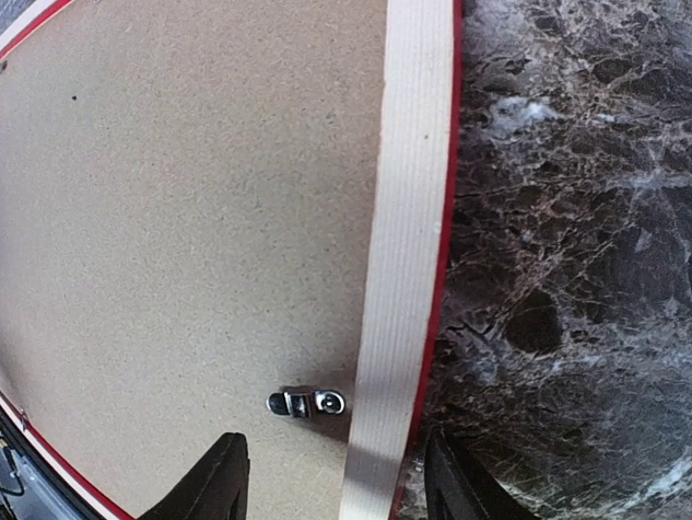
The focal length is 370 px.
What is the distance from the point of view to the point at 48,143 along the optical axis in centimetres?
14.7

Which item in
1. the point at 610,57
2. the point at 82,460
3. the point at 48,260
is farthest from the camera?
the point at 82,460

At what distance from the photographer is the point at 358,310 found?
0.097 meters

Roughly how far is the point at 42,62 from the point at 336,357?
0.755ft

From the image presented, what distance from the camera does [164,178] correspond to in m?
0.115

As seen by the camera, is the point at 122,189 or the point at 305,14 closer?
the point at 305,14

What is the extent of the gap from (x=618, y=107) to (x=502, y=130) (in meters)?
0.034

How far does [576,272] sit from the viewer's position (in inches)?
3.31

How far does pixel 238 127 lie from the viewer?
10.2cm

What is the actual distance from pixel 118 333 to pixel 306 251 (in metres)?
0.100

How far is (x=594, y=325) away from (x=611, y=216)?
0.029 meters

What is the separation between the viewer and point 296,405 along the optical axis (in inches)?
4.10

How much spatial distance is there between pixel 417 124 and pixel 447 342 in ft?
0.191

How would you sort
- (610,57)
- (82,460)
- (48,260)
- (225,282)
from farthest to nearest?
(82,460) → (48,260) → (225,282) → (610,57)

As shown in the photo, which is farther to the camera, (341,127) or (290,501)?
(290,501)

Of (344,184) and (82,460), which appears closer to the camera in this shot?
(344,184)

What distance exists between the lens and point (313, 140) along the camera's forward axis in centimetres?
9.4

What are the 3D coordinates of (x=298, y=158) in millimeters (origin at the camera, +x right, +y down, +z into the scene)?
(-12, -27, 96)

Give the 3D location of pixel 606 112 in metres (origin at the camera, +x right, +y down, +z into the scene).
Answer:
(0.067, -0.038, 0.075)

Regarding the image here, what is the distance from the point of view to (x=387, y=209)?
8.1 centimetres

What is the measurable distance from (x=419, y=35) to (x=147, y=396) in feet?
0.529

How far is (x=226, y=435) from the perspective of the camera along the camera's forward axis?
8.7 cm

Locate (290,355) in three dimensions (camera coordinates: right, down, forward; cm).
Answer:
(-1.6, 2.8, 10.7)
